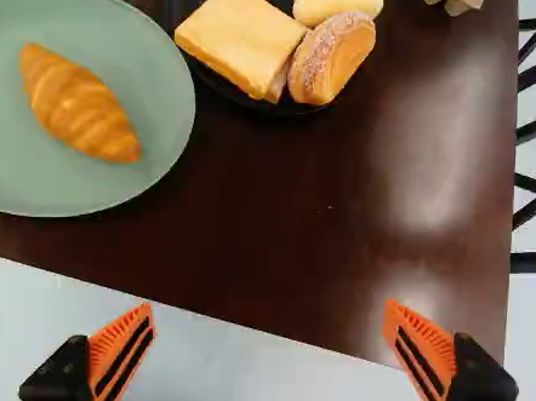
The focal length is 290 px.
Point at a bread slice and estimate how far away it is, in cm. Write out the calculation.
Pixel: (237, 32)
Opposite edges: (199, 7), (283, 65)
Size in pixels = √((283 - 199)² + (65 - 7)²) = 102 px
Real size ≈ 10.8 cm
Distance = focal length × real size / size in pixels = 290 × 10.8 / 102 = 30.7 cm
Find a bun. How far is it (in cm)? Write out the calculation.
Pixel: (331, 52)
Opposite edges: (295, 100), (362, 12)
Size in pixels = √((362 - 295)² + (100 - 12)²) = 111 px
Real size ≈ 12.4 cm
Distance = focal length × real size / size in pixels = 290 × 12.4 / 111 = 32.4 cm
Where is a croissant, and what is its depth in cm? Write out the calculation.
Pixel: (72, 102)
Opposite edges: (59, 140), (95, 76)
Size in pixels = √((95 - 59)² + (140 - 76)²) = 73 px
Real size ≈ 6.6 cm
Distance = focal length × real size / size in pixels = 290 × 6.6 / 73 = 26.2 cm
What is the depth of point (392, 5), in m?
0.437
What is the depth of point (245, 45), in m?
0.312
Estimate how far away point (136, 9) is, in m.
0.311
